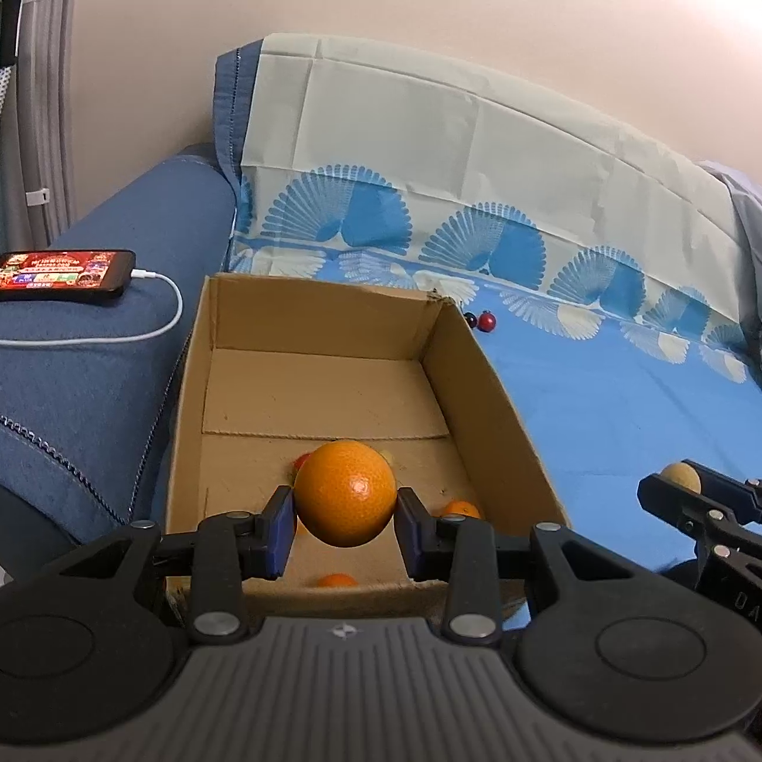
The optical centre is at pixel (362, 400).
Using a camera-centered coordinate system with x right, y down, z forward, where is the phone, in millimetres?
(-225, -102, 329)

